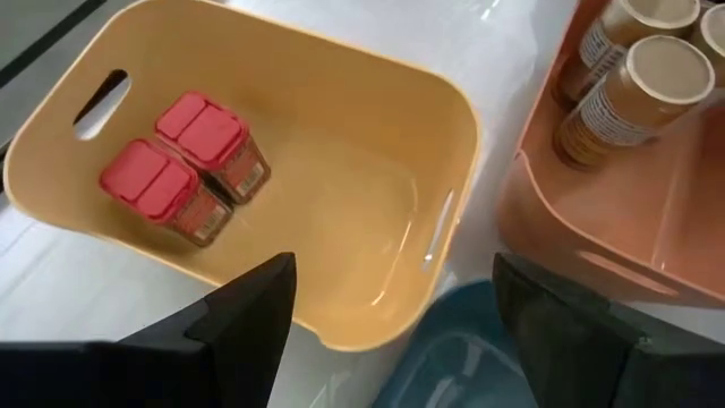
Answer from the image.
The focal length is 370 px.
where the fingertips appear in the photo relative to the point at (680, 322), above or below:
Above
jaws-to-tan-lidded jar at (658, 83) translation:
Right 0.206 metres, up 0.050 metres, forward 0.187 metres
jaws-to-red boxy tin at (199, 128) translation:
Left 0.139 metres, up 0.016 metres, forward 0.189 metres
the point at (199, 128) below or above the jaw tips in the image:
Above
